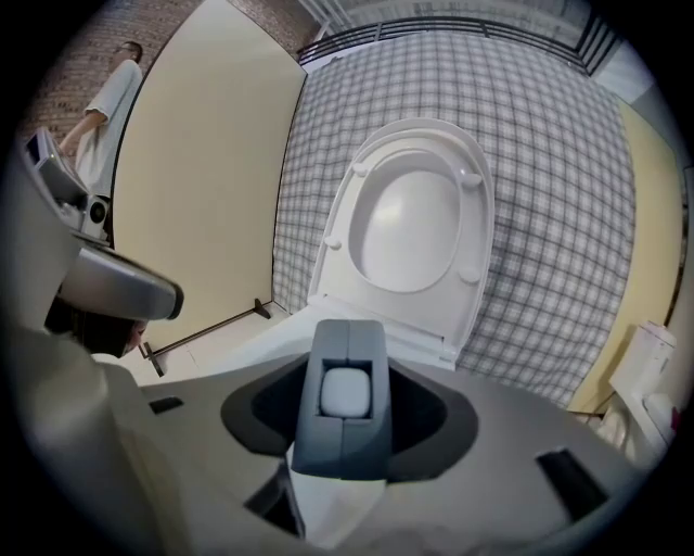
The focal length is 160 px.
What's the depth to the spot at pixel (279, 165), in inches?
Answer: 34.8 in.
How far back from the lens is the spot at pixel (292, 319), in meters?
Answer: 0.362 m.
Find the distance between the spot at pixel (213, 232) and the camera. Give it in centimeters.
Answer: 68.2 cm.
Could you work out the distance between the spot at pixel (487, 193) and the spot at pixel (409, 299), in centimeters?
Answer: 26.6 cm.
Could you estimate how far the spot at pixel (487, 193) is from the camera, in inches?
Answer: 9.5 in.
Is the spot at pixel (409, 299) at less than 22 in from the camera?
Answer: Yes.
